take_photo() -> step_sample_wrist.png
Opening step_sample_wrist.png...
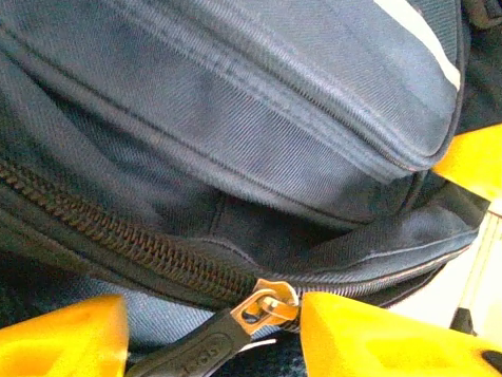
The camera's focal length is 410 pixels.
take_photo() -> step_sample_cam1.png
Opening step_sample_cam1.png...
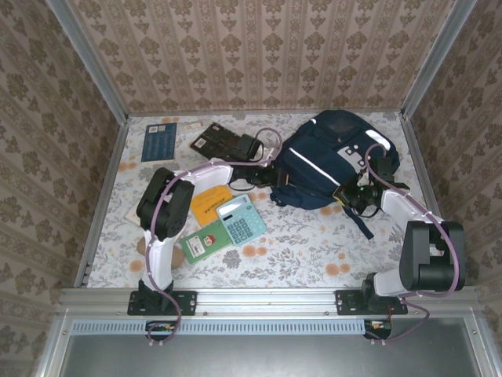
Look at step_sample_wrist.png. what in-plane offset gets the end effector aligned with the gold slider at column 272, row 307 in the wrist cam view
I'd say 13 mm right and 2 mm up.

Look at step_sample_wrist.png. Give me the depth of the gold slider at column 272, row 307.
Roughly 92 mm from the viewpoint.

